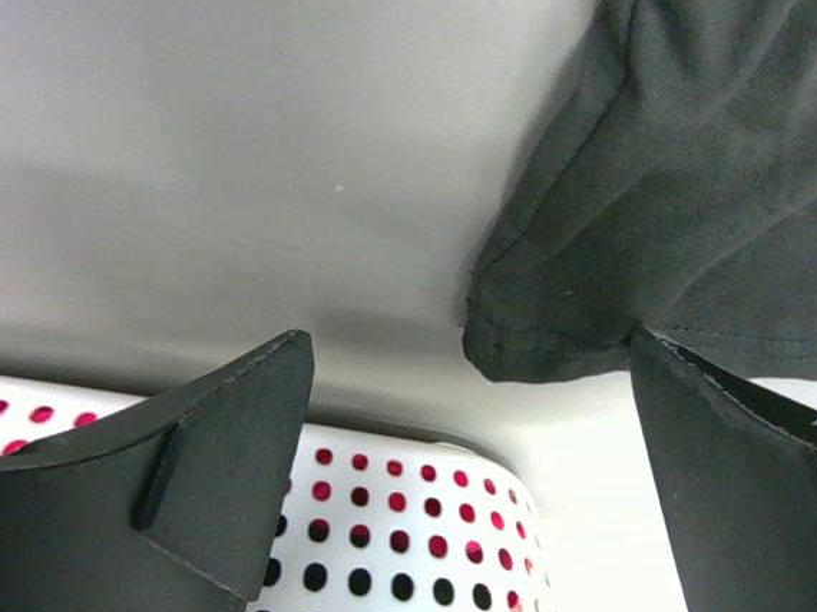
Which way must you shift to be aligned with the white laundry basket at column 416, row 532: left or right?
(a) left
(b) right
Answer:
a
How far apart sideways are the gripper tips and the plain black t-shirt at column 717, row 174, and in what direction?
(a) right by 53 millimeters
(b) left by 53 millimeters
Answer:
a
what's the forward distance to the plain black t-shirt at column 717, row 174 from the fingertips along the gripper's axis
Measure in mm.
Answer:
13 millimeters
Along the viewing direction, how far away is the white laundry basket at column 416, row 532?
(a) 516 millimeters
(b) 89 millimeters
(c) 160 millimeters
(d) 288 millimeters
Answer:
c
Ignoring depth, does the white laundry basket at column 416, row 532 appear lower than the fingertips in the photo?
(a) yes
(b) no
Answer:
a
